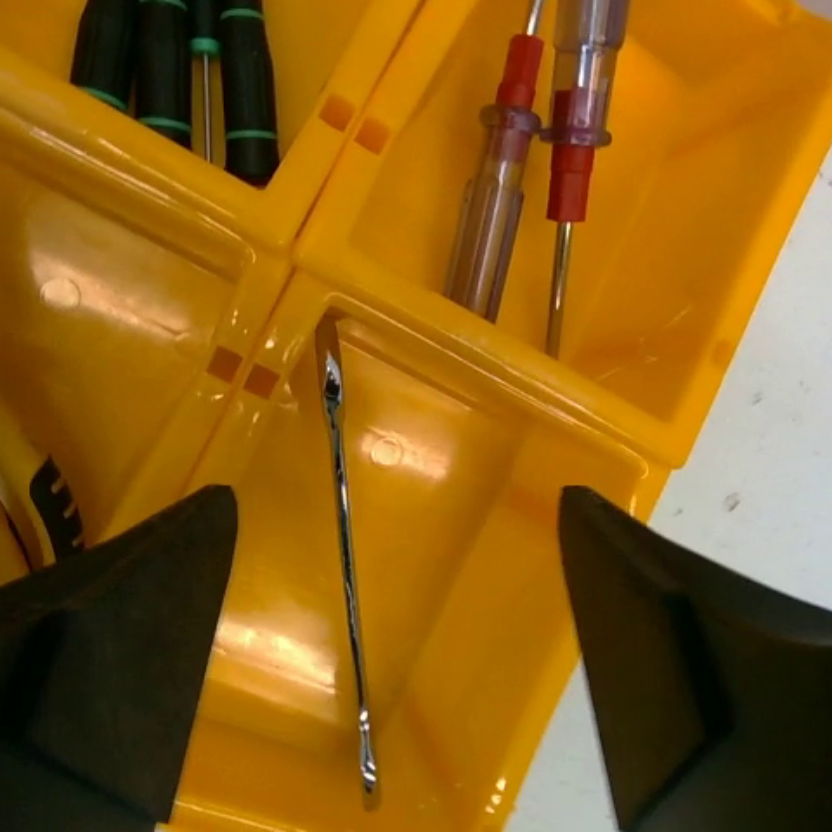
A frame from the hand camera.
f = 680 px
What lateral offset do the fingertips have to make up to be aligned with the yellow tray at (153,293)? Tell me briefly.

Best guess: 82 mm left.

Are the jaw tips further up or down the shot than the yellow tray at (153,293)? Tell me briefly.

In the shot, the jaw tips appear further down.

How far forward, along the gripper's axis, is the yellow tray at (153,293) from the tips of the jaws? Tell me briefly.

About 91 mm.

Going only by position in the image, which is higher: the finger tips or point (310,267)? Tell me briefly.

In the image, point (310,267) appears higher than the finger tips.

